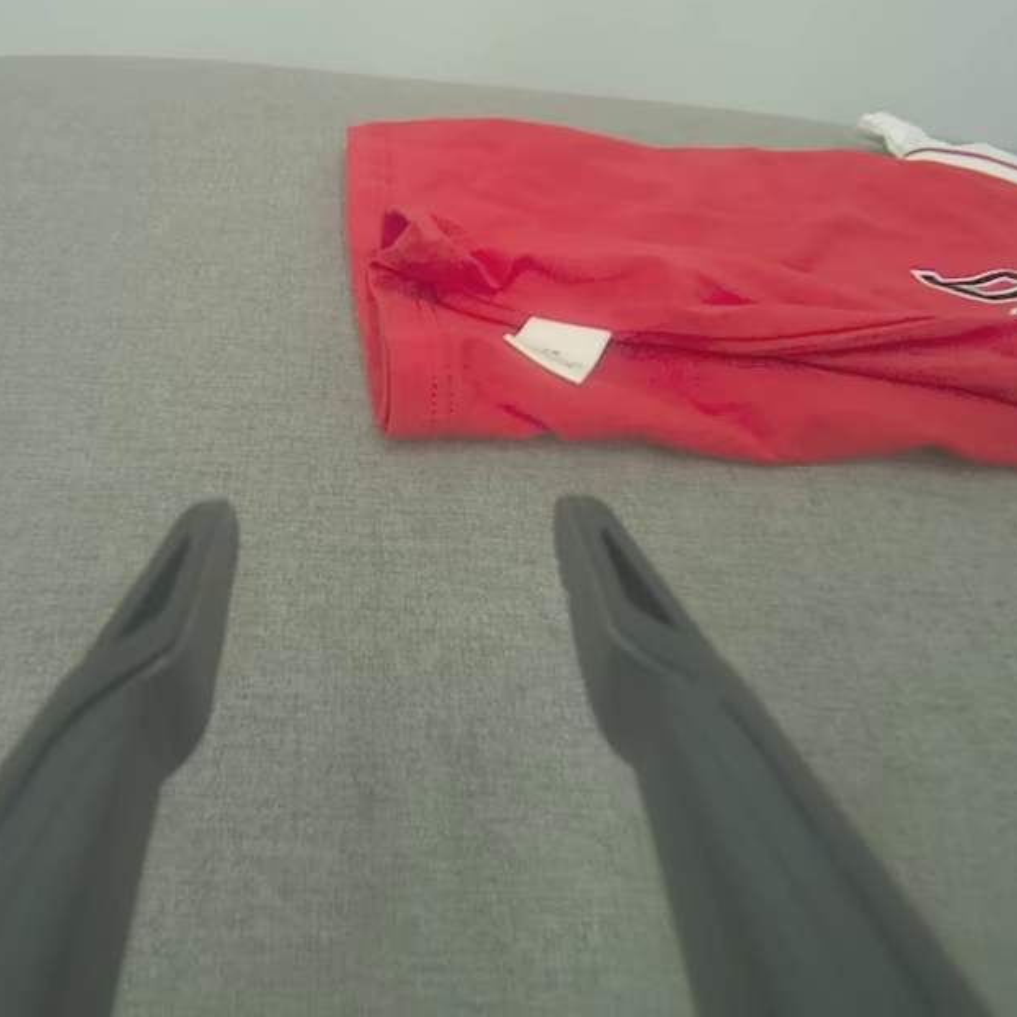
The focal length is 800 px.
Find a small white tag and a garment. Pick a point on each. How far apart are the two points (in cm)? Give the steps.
Small white tag: at (560, 348), depth ≈ 23.7 cm
Garment: at (960, 339), depth ≈ 23.9 cm
Gap in the image plane ≈ 12.2 cm
Depth gap = 23.9 - 23.7 = 0.2 cm
Total distance = √(gap in the image plane² + depth gap²) = √(12.2² + 0.2²) = 12.2 cm
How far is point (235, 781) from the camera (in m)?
0.169
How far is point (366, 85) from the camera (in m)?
0.409
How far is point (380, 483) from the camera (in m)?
0.220
